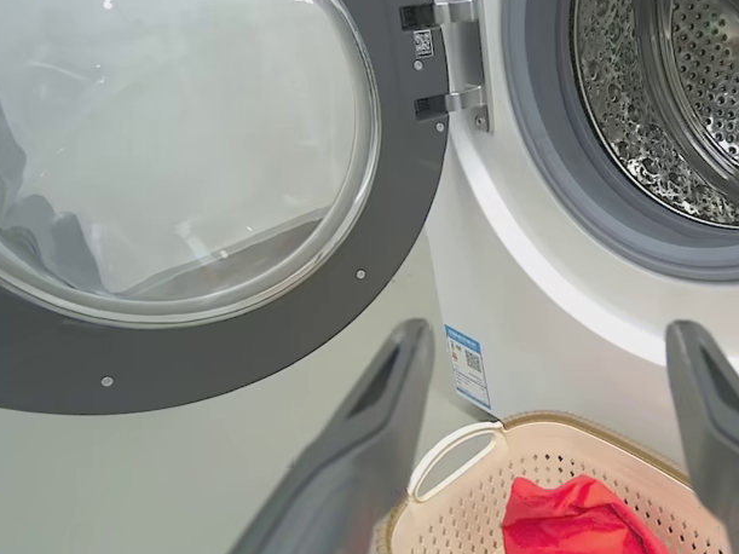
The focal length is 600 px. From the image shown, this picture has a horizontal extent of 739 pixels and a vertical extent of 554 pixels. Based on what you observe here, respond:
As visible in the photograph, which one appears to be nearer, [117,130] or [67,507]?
[117,130]

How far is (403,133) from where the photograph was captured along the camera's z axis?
491 millimetres

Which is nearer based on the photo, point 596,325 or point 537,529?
point 537,529

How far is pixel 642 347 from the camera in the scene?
1.475ft

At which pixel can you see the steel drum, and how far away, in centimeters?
(732, 79), 65.6 centimeters

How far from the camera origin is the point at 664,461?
43.5cm

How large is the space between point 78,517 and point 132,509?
0.059 m

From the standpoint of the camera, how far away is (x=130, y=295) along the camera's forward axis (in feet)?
1.421

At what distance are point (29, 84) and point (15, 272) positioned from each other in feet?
0.356

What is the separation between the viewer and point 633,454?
0.459 metres

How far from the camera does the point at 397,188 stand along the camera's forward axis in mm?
501

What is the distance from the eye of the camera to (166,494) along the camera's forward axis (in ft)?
2.418

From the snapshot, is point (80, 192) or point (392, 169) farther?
point (392, 169)

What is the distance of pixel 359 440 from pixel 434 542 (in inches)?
18.06

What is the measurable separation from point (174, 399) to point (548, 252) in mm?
321

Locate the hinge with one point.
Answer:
(465,47)

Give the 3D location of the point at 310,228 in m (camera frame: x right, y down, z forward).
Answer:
(-0.042, -0.036, 0.471)

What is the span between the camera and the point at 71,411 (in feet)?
1.478

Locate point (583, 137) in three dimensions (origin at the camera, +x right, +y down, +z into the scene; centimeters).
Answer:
(18.4, -12.5, 50.3)
